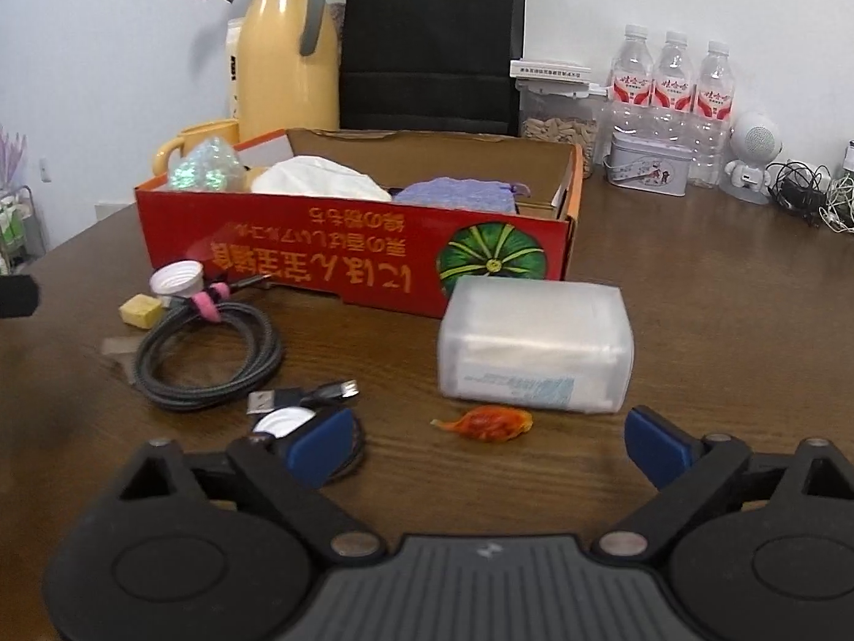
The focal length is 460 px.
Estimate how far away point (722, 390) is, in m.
0.223
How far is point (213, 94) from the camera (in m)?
0.739
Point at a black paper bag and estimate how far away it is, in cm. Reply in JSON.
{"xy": [433, 38], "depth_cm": 53.9}
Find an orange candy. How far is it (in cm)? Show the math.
Position in the image: (488, 422)
Edges: (431, 424), (533, 424)
Size in pixels = 533 - 431 = 102 px
Physical size: about 4.4 cm
Depth = focal length * physical size / size in pixels = 460 * 4.4 / 102 = 19.8 cm
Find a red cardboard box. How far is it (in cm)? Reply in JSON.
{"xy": [344, 259], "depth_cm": 25.8}
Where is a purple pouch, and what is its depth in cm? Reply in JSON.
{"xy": [457, 194], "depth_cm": 32.8}
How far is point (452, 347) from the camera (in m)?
0.195
